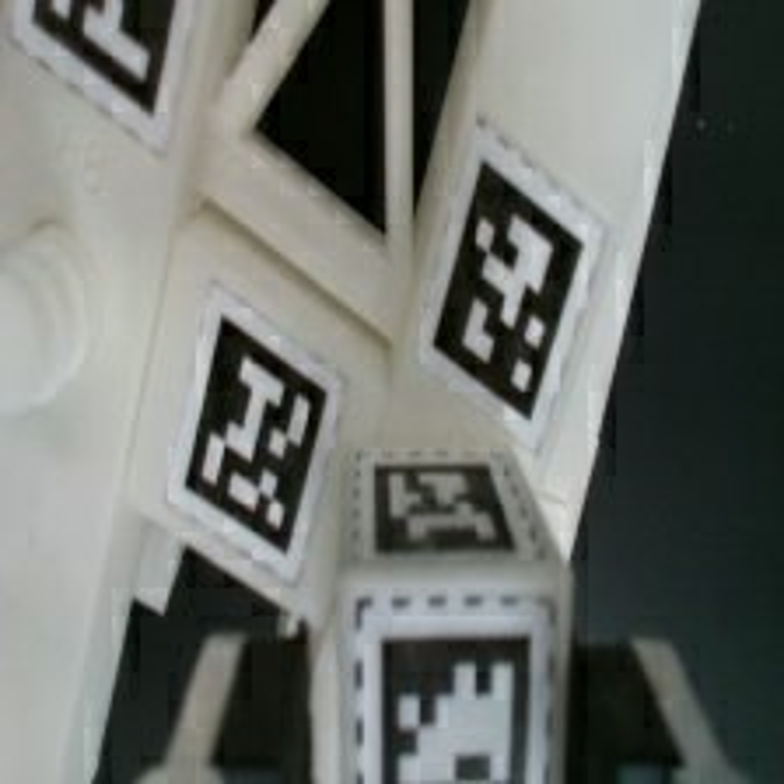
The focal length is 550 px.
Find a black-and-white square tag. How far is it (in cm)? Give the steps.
Position in the image: (257, 435)
Edges: (187, 417), (326, 452)
Span in pixels = √((326 − 187)² + (452 − 417)²) = 143 px
Real span ≈ 2.5 cm
Distance from the camera = focal length × real span / span in pixels = 550 × 2.5 / 143 = 9.6 cm
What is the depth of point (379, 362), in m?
0.10
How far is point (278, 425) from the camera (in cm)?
10.1
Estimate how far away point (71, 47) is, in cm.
8.8
